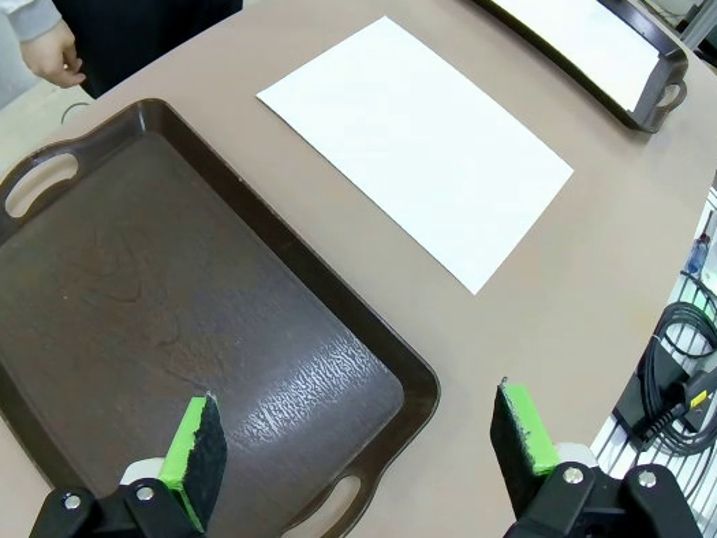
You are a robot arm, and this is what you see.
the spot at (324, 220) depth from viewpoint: 0.447 m
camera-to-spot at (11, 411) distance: 0.317 m
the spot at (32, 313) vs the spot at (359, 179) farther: The spot at (359, 179)
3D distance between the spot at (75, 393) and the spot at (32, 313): 0.083 m
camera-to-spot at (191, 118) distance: 0.458 m
